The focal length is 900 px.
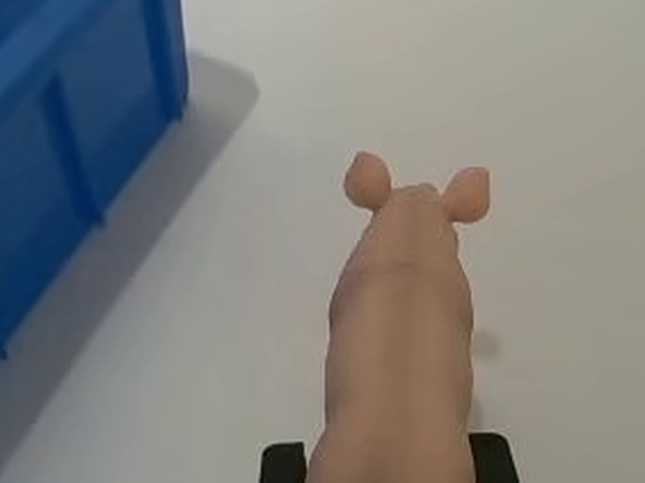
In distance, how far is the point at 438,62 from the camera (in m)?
0.305

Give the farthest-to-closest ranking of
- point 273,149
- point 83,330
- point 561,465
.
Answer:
1. point 273,149
2. point 83,330
3. point 561,465

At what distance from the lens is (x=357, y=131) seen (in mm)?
281

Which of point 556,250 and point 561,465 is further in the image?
point 556,250

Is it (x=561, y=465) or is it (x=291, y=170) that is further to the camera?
(x=291, y=170)

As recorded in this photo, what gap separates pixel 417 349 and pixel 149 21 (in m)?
0.128

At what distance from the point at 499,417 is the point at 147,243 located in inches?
4.15

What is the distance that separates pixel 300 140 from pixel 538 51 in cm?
9.5

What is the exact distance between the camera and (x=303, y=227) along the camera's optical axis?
255mm

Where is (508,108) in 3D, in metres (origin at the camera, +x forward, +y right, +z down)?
(0.291, 0.061, -0.043)

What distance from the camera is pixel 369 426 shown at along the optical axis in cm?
15.6

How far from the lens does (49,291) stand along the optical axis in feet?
0.780

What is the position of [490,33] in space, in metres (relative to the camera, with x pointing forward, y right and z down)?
(0.316, 0.060, -0.074)

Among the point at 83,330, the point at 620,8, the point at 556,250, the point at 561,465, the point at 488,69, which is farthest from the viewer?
the point at 620,8

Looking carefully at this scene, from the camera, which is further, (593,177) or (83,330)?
(593,177)

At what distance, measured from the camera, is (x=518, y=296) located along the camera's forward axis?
0.241 metres

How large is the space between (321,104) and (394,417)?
0.500ft

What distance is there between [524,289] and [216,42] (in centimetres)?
13.9

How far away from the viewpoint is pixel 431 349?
0.540 feet

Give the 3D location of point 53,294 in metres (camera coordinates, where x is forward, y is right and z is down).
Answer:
(0.238, -0.070, 0.014)

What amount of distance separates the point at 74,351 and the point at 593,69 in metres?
0.193

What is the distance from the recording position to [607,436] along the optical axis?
0.213 metres

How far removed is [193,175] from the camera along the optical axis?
0.267m
